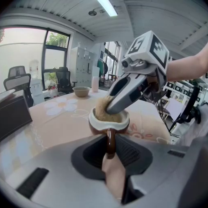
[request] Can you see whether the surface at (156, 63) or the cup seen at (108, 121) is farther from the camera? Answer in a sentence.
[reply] Of the pair the surface at (156, 63) and the cup seen at (108, 121), the one farther out is the cup seen at (108, 121).
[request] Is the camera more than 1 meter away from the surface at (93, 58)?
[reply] yes
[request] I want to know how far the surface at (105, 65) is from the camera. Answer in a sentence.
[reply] The estimated depth of the surface at (105, 65) from the camera is 3.15 meters.
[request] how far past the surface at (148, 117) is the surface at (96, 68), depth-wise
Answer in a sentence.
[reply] Compared with the surface at (148, 117), the surface at (96, 68) is farther from the lens by 2.47 meters.
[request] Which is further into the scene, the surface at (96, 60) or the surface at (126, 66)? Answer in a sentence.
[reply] Between the surface at (126, 66) and the surface at (96, 60), the one that lies farther from the camera is the surface at (96, 60).
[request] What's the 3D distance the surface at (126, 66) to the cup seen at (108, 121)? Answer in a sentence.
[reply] The cup seen at (108, 121) lies at a distance from the surface at (126, 66) of about 0.14 meters.
